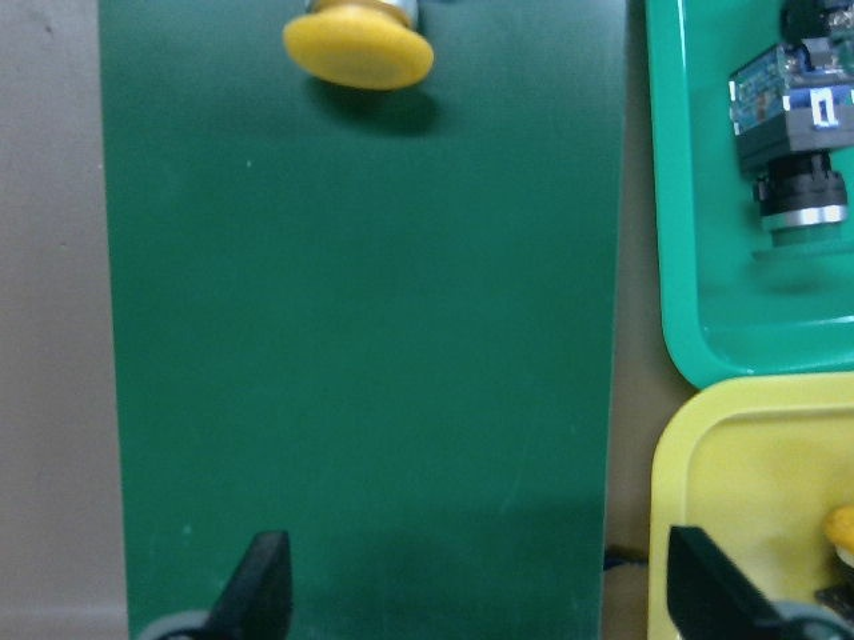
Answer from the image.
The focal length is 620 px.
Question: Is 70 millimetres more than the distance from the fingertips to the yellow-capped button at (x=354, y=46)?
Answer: No

